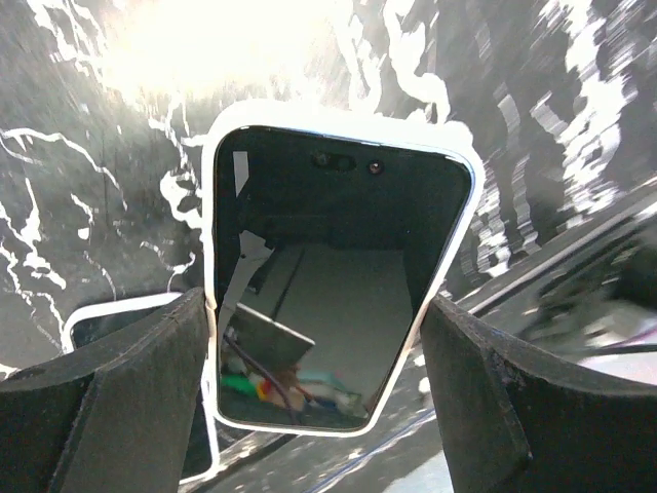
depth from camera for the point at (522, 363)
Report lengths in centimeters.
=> 8.0 cm.
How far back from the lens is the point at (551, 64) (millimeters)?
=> 293 mm.
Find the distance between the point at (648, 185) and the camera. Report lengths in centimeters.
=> 36.9 cm.
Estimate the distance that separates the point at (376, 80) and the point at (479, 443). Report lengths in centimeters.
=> 22.5 cm.
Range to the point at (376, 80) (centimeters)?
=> 25.6 cm.
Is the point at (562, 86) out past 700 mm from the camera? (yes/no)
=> No.
